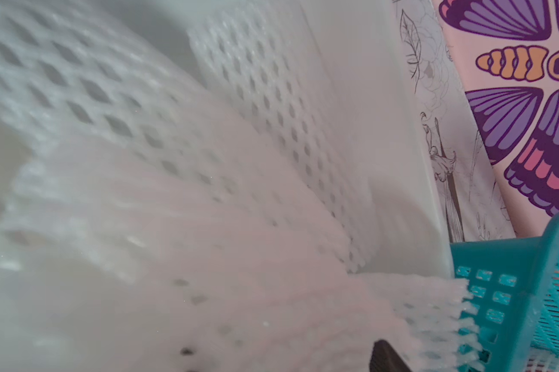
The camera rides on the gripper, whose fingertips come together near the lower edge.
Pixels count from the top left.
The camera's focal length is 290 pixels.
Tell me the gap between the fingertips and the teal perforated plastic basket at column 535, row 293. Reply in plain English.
The teal perforated plastic basket is 0.129 metres away.

